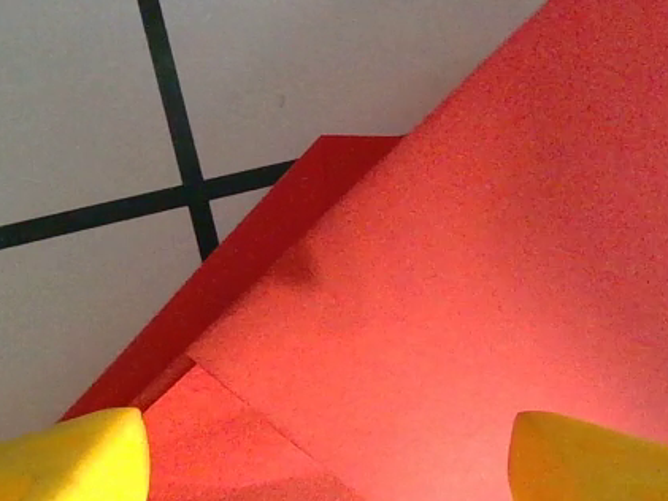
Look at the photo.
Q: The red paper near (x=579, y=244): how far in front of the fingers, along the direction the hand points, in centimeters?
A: 3.0 centimeters.
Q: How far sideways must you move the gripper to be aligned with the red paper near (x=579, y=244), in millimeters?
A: Right 46 millimeters.
